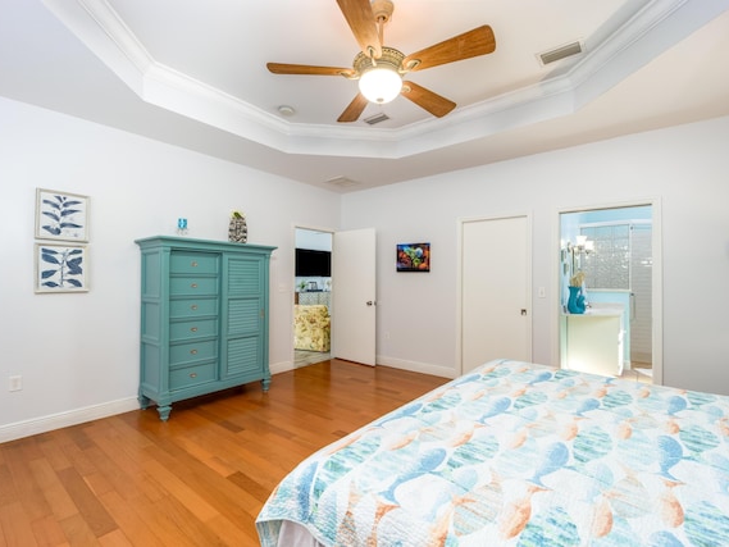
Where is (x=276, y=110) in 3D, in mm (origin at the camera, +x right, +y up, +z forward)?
(-856, 1584, 3363)

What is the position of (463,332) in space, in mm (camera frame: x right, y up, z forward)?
(1232, -732, 4244)

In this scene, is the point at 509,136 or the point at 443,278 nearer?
the point at 509,136

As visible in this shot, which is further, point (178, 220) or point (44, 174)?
point (178, 220)

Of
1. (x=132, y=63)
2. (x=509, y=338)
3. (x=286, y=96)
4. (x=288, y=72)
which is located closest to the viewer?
(x=288, y=72)

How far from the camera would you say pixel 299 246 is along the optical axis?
8.04m

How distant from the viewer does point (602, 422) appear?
4.70 feet

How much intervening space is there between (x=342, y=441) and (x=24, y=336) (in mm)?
2987

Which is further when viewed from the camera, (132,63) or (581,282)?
(581,282)

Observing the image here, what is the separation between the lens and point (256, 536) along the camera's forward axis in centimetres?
170

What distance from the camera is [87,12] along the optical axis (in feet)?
6.65

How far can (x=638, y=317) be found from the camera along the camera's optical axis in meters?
5.03

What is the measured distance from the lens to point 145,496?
200 cm

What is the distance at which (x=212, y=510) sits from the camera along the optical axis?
1.88 metres

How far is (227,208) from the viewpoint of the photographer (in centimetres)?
402

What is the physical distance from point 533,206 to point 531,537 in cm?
356

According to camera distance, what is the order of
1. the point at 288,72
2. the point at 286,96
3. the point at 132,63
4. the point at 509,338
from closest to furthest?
the point at 288,72, the point at 132,63, the point at 286,96, the point at 509,338

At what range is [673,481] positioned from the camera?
3.35ft

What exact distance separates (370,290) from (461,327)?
137 centimetres

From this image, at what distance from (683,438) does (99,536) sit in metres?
2.64

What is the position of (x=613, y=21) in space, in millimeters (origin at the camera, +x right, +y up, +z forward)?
(1567, 1589, 2128)

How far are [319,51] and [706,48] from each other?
2.39 m

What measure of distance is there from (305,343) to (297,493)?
4.85 m
